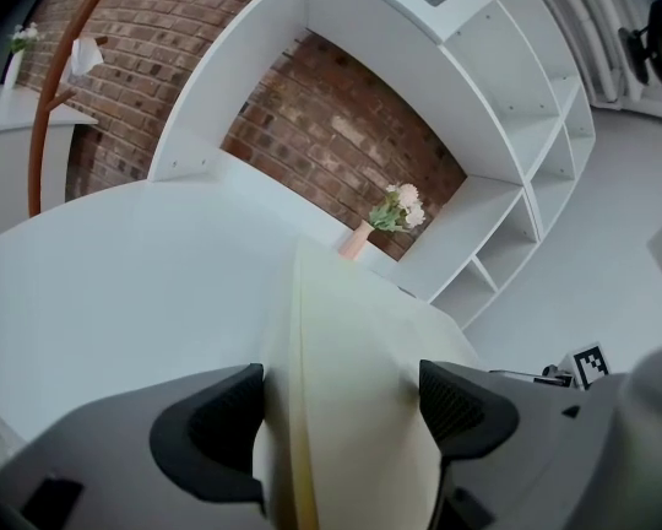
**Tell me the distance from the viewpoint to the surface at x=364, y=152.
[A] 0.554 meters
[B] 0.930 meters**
A

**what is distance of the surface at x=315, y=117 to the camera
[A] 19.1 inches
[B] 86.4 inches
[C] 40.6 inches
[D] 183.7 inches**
A

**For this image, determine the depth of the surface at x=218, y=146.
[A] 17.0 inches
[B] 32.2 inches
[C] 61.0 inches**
A

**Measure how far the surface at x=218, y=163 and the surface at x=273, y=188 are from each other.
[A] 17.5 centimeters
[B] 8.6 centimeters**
A

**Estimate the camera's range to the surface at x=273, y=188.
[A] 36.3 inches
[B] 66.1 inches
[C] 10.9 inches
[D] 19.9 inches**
D

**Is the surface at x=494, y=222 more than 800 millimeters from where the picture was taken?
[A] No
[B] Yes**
A

